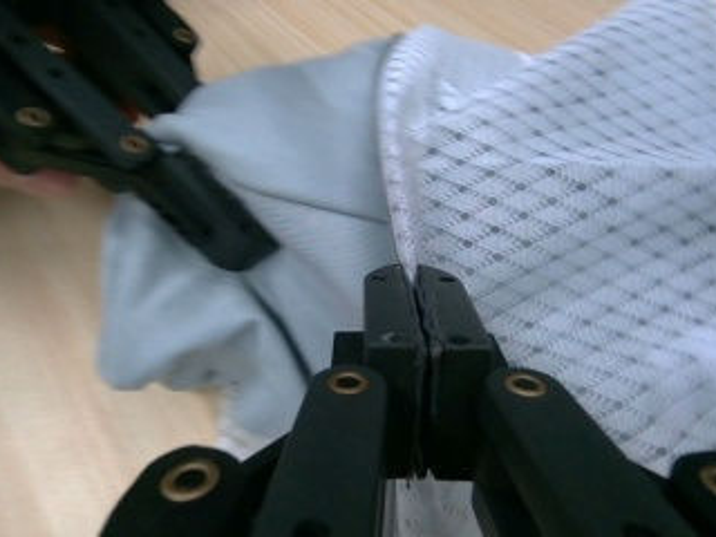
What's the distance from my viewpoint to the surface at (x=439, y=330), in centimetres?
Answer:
I'd estimate 8.0 cm.
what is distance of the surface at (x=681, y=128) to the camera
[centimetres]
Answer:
Roughly 17.8 cm.
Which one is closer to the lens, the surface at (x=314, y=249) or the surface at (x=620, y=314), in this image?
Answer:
Pretty sure it's the surface at (x=314, y=249).
